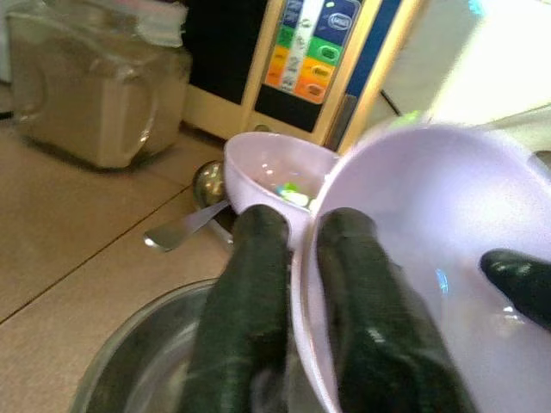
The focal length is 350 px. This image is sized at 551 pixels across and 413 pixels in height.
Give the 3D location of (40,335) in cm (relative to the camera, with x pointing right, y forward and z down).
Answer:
(-11.9, 17.4, 6.6)

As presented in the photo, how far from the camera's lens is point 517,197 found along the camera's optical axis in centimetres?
15.1

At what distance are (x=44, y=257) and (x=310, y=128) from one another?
268 mm

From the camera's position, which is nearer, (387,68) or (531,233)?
(531,233)

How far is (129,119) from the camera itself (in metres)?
0.283

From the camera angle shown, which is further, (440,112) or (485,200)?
(440,112)

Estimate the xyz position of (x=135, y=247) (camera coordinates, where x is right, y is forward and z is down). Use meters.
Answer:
(-0.100, 0.245, 0.030)

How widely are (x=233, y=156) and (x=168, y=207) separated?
0.072 metres

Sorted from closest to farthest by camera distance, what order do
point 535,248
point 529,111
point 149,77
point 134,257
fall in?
1. point 535,248
2. point 134,257
3. point 149,77
4. point 529,111

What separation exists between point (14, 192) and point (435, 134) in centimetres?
28.2

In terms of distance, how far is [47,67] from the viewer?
0.260 metres

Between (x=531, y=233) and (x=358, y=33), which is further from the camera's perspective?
(x=358, y=33)

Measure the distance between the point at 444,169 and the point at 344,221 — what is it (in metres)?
0.085

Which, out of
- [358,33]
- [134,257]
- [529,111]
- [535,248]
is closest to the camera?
[535,248]

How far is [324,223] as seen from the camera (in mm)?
92

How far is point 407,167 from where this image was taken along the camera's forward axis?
14.3cm

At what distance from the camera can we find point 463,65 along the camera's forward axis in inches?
18.02

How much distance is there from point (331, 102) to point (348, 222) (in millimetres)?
295

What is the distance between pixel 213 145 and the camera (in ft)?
1.358

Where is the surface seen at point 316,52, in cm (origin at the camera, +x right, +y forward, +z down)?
(3.9, 34.2, -15.1)

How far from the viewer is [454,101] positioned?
0.477 m

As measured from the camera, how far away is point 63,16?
0.790 feet

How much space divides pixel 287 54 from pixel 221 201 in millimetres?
172
